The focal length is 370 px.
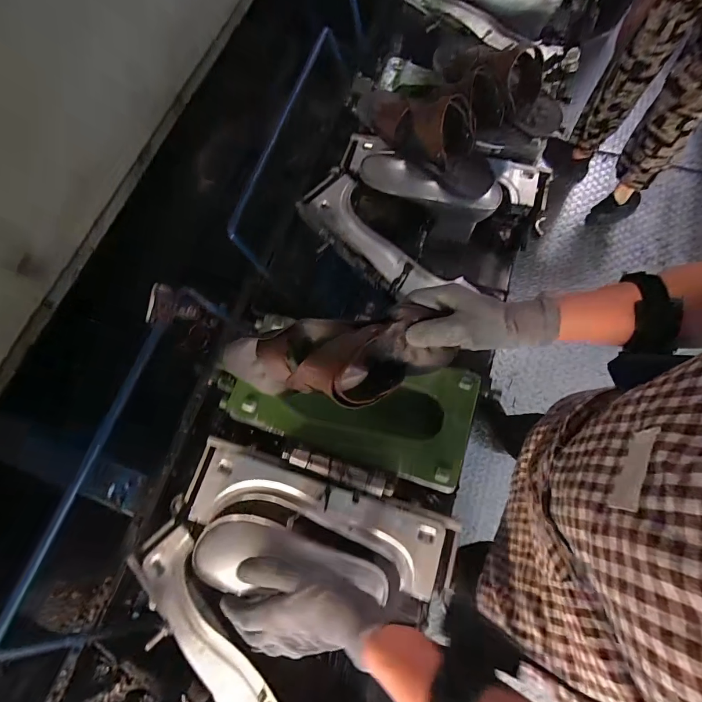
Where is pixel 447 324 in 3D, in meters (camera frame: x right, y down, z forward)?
(0.102, -0.028, 0.389)

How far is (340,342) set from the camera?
0.402 m

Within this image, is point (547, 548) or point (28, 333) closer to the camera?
point (547, 548)

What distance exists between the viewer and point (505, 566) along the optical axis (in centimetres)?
56.8

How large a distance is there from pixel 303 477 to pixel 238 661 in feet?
0.726

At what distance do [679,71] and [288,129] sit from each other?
1288mm

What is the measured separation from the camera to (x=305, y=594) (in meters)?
0.364

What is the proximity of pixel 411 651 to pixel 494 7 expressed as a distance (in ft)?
3.981

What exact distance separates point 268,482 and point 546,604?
37.3 cm

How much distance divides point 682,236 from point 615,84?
0.724m

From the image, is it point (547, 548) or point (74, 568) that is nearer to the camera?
point (547, 548)

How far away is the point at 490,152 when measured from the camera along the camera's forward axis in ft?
2.161

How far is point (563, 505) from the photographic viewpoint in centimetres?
33.1

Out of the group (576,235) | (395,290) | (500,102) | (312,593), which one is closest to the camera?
(312,593)

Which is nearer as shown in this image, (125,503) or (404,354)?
(404,354)

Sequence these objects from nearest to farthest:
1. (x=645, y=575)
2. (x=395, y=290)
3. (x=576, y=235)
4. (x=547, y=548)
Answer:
1. (x=645, y=575)
2. (x=547, y=548)
3. (x=395, y=290)
4. (x=576, y=235)

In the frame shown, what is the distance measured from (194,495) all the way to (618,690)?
1.670 feet

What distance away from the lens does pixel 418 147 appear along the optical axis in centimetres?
62.9

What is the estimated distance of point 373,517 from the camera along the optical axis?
0.483 metres

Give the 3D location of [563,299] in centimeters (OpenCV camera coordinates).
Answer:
(23.4, -5.7, 40.5)

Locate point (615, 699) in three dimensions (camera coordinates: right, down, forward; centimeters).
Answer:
(24.2, 31.9, 33.6)

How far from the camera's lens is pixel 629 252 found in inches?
62.61

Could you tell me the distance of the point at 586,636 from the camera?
0.358 m
